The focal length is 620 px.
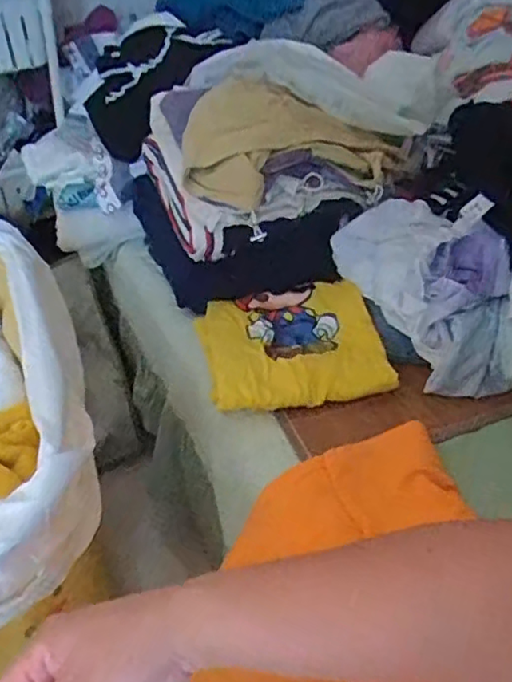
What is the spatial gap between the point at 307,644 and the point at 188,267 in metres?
0.553

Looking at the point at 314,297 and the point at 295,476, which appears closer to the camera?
the point at 295,476

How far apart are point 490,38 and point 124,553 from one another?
46.32 inches

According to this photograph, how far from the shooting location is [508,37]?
3.807 ft

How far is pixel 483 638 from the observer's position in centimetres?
30.8

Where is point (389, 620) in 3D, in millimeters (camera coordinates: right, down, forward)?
(68, 144, 319)

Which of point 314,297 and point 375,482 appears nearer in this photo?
point 375,482

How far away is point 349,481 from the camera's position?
609mm

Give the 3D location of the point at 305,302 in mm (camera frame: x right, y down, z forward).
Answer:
(64, -49, 801)

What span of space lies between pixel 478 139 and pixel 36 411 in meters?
0.639

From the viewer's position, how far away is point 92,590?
1116mm

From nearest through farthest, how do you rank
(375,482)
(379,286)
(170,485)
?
(375,482) < (379,286) < (170,485)

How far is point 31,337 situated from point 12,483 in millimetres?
141

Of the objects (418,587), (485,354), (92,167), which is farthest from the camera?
(92,167)

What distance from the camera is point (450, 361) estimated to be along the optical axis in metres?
0.708

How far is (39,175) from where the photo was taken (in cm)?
99.4

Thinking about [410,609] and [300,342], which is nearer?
[410,609]

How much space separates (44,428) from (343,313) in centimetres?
40.3

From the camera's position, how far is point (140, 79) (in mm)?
966

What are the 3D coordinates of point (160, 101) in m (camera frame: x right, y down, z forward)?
(-0.126, -0.316, 0.822)

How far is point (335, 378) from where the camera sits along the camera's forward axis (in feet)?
2.381

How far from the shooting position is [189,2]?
4.116 ft

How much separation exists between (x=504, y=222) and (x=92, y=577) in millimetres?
905
